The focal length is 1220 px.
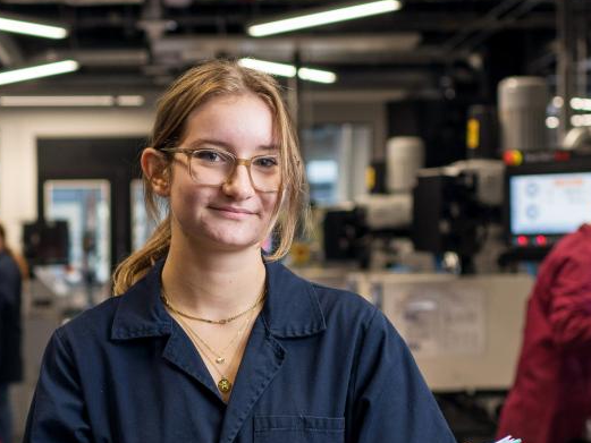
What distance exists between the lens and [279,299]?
5.02ft

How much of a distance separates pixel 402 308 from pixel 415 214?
0.57 metres

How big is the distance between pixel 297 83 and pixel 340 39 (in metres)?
1.78

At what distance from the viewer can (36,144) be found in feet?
48.8

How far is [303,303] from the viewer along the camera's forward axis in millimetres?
1536

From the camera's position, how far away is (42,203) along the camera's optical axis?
14.9 meters

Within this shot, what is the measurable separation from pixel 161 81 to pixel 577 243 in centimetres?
1079

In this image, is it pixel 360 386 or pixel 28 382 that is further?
pixel 28 382

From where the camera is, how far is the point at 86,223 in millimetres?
15192

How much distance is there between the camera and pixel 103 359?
1.48 metres

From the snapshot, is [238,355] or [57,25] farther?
[57,25]

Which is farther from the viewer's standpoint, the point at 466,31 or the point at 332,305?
the point at 466,31

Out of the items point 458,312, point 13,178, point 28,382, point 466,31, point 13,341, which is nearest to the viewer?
point 458,312

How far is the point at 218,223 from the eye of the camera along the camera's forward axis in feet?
4.77

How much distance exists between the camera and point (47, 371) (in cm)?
148

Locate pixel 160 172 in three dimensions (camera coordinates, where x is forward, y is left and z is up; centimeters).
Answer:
(155, 17, 6)

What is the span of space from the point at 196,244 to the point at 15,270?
6.41 meters

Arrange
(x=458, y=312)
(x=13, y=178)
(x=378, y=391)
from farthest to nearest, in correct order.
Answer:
(x=13, y=178) → (x=458, y=312) → (x=378, y=391)

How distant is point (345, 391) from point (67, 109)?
45.2 ft

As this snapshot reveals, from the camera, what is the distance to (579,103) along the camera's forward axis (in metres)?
12.1

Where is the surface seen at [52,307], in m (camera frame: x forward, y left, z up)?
(10.16, 2.06, -0.73)

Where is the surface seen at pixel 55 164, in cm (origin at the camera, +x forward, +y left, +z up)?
(1496, 299, 71)
